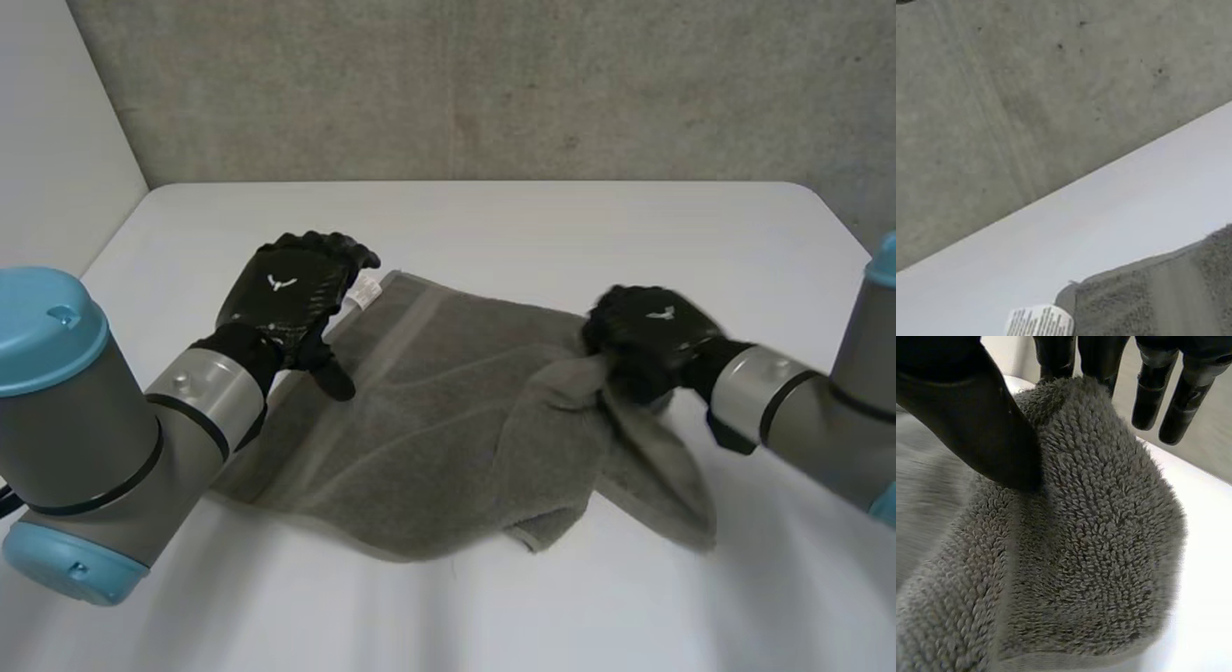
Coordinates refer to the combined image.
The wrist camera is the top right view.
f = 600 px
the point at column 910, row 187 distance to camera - 65.8 cm.
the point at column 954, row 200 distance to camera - 67.5 cm.
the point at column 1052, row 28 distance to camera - 69.3 cm.
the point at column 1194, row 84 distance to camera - 76.6 cm.
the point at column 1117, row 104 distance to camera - 73.1 cm.
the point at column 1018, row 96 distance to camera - 68.8 cm.
